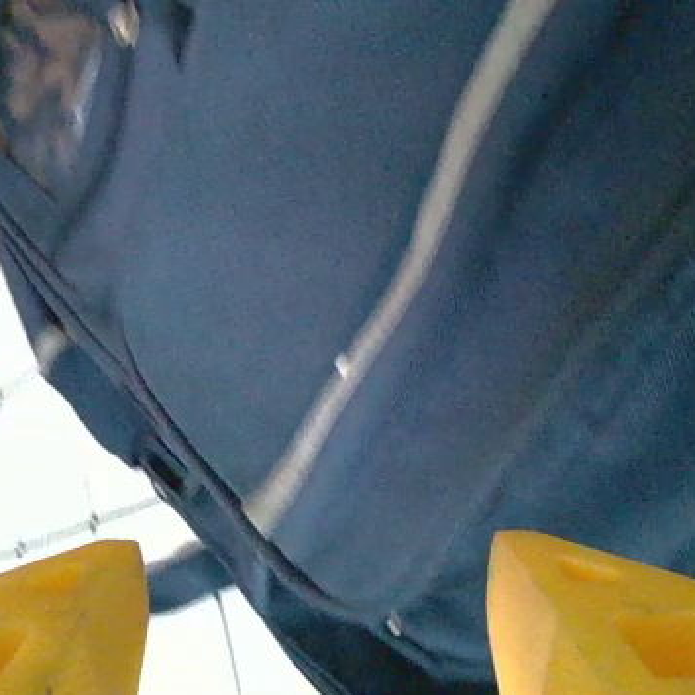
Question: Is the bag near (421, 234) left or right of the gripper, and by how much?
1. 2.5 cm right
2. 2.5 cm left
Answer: 1. 2.5 cm right

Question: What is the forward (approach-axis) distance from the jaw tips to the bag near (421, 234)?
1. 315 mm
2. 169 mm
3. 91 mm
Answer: 3. 91 mm

